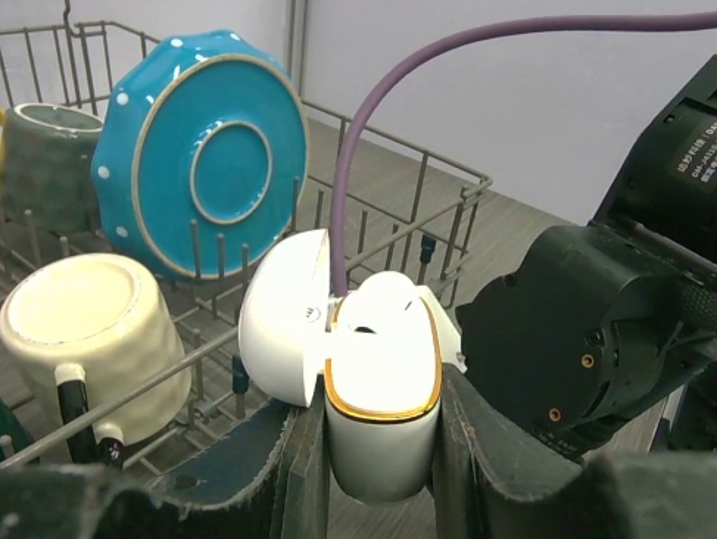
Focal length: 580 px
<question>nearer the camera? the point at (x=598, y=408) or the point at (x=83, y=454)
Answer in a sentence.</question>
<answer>Of the two, the point at (x=598, y=408) and the point at (x=83, y=454), the one nearest the camera is the point at (x=598, y=408).</answer>
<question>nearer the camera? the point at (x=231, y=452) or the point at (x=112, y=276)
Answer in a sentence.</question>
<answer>Of the two, the point at (x=231, y=452) and the point at (x=112, y=276), the one nearest the camera is the point at (x=231, y=452).</answer>
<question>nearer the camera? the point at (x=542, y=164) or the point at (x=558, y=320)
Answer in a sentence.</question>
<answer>Of the two, the point at (x=542, y=164) and the point at (x=558, y=320), the one nearest the camera is the point at (x=558, y=320).</answer>
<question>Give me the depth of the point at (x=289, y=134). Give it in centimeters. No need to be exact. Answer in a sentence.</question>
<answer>The camera sees the point at (x=289, y=134) at a depth of 49 cm.</answer>
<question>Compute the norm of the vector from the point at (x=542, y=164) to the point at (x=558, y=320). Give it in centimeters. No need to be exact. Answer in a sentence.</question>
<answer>The point at (x=542, y=164) and the point at (x=558, y=320) are 68 cm apart.</answer>
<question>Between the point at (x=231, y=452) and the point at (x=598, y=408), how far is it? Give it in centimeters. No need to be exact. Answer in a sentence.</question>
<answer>Measured in 3D, the distance from the point at (x=598, y=408) to the point at (x=231, y=452) is 14 cm.</answer>
